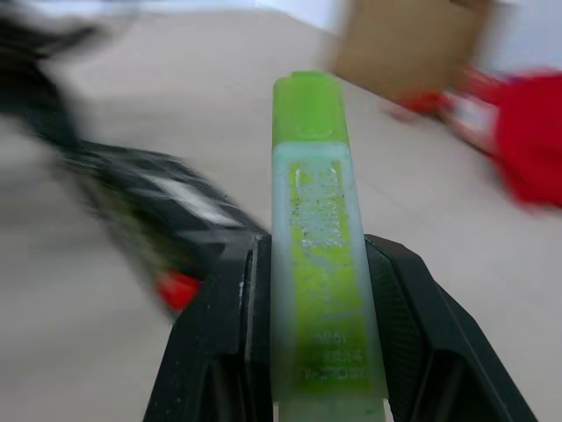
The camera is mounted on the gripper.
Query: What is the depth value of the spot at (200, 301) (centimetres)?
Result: Close to 6.4 centimetres.
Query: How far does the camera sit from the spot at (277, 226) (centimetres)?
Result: Estimated at 8.5 centimetres.
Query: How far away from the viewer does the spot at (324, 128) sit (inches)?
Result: About 4.1 inches from the camera.
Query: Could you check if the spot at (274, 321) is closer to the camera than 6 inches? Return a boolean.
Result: true
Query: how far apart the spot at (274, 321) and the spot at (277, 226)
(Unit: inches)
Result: I'd say 0.9 inches.
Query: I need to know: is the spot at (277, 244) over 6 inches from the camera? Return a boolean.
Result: false
